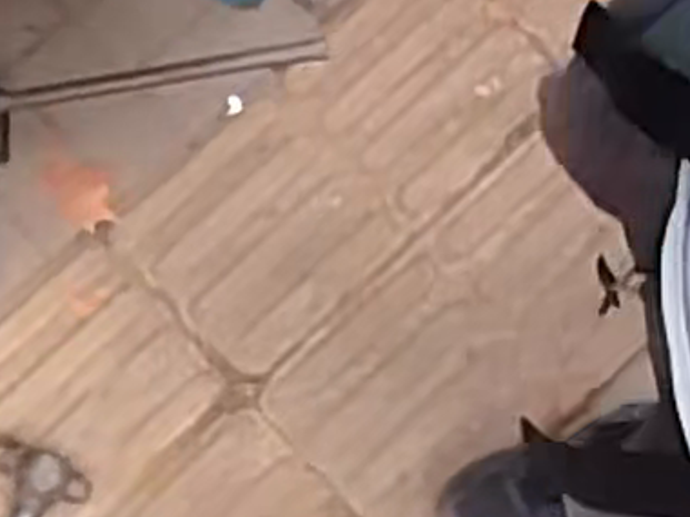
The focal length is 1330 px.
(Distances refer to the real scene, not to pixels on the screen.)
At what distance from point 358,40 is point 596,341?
415 mm

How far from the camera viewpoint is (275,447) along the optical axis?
1351 millimetres

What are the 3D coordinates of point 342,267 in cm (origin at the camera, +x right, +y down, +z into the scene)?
(-0.3, 1.0, 139.2)

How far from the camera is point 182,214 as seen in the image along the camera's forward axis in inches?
55.25

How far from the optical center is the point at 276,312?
1.382 m

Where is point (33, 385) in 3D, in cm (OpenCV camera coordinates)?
(-32.2, 13.1, 135.5)

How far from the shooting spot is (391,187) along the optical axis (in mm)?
1414

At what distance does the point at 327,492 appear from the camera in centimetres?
135.1

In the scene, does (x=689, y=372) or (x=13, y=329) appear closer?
(x=689, y=372)

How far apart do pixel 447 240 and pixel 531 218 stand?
89mm

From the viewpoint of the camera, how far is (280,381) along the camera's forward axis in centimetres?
136.1

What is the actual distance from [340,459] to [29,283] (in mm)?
374

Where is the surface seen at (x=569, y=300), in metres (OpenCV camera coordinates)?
(0.228, 0.043, 1.375)

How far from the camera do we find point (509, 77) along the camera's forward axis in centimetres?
144.9

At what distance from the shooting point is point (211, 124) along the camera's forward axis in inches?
56.36

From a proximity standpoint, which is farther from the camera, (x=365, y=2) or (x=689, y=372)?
(x=365, y=2)

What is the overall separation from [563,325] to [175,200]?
16.76 inches

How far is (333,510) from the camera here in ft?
4.436

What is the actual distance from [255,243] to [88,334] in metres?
0.199

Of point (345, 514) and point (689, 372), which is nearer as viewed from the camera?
point (689, 372)

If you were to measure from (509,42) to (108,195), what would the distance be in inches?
18.27
